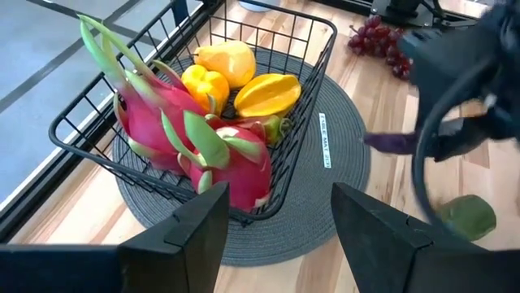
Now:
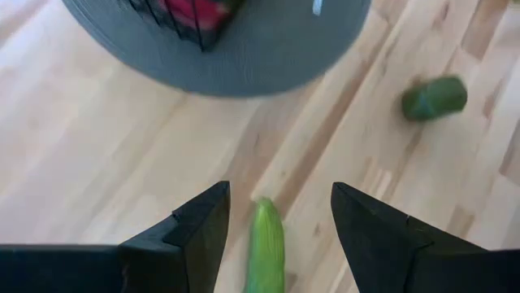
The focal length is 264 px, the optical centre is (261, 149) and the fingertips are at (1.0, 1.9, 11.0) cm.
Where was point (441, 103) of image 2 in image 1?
[472, 225]
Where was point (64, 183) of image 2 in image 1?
out of view
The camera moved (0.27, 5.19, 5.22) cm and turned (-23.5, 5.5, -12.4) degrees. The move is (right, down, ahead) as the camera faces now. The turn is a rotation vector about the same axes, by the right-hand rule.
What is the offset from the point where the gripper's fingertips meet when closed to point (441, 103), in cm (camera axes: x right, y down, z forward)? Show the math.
Match in image 1: (472, 225)
Lens distortion: small
With the camera's turn undone = (472, 225) rotated by (23.5, -5.5, 12.4) degrees = (416, 150)
Parallax in y = 150 - 103 = 47 px
Pixels from centre = 150 - 149 = 1 px
Depth = (focal length * move down - pixels from centre * move ahead) / parallax = (264 * 5.19 - 1 * 5.22) / 47 = (1370.16 - 5.22) / 47 = 1364.94 / 47 = 29.0 cm
Right of the camera ~ 20.0 cm
Down from the camera ~ -5.0 cm
From the fingertips = (right, down, depth) - fingertips = (20.0, -5.0, 29.0) - (1.0, 1.9, 11.0) = (19.0, -6.9, 18.0) cm
Between the fingers? no
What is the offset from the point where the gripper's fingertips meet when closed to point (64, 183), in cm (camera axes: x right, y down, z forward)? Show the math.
Match in image 1: out of view, so can't triangulate
Depth by eye ~ 23.4 cm
Right of the camera ~ -17.7 cm
Down from the camera ~ 3.1 cm
From the fingertips = (right, down, depth) - fingertips = (-17.7, 3.1, 23.4) - (1.0, 1.9, 11.0) = (-18.7, 1.2, 12.4) cm
Between the fingers? no
